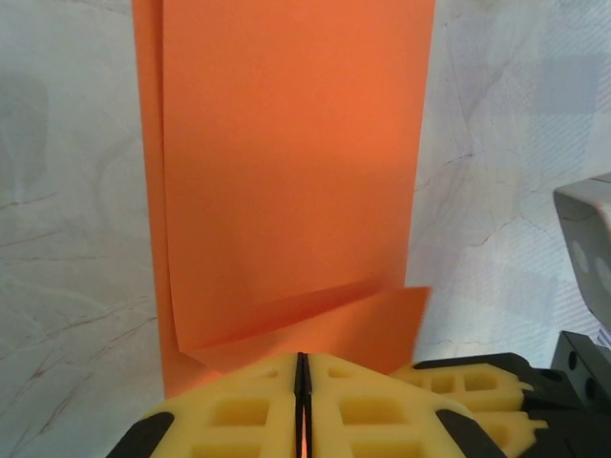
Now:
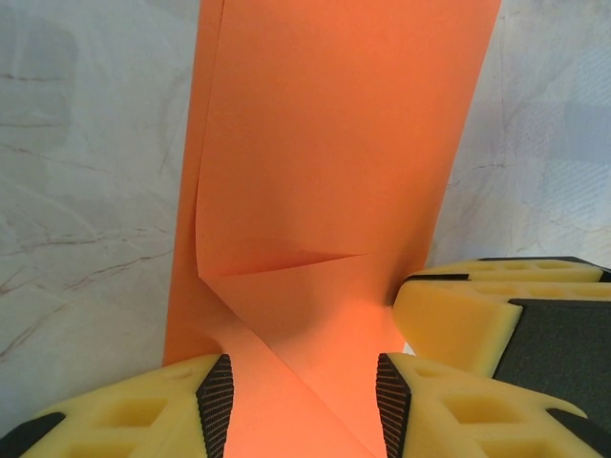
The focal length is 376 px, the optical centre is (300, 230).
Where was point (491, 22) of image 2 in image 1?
[434, 32]
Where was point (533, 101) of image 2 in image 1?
[491, 89]
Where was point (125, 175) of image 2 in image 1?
[122, 256]
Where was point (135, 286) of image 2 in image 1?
[147, 344]
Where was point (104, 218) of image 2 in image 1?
[111, 295]
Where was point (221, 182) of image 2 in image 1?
[206, 240]
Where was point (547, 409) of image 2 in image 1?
on the gripper
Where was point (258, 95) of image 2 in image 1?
[225, 159]
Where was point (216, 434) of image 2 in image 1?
on the gripper
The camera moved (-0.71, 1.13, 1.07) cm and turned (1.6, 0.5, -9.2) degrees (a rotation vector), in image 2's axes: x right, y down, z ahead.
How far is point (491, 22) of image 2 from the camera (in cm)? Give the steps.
In image 1: (434, 32)
Lens distortion: small
Without the rotation = (434, 32) rotated by (-1.6, -0.5, 9.2) degrees = (457, 69)
Shift in y = 69 - 22 = 47 px
Pixels from centre = 69 - 230 = -161 px
Depth = (focal length * move down - pixels from centre * move ahead) / shift = (376 * 1.13 - (-161) * 1.07) / 47 = (424.88 - (-172.27)) / 47 = 597.15 / 47 = 12.7 cm
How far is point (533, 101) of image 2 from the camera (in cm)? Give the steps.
In image 1: (491, 89)
Lens distortion: small
Without the rotation = (491, 89) rotated by (-1.6, -0.5, 9.2) degrees = (504, 133)
Shift in y = 133 - 101 = 32 px
Pixels from centre = 133 - 230 = -97 px
Depth = (focal length * move down - pixels from centre * move ahead) / shift = (376 * 1.13 - (-97) * 1.07) / 32 = (424.88 - (-103.79)) / 32 = 528.67 / 32 = 16.5 cm
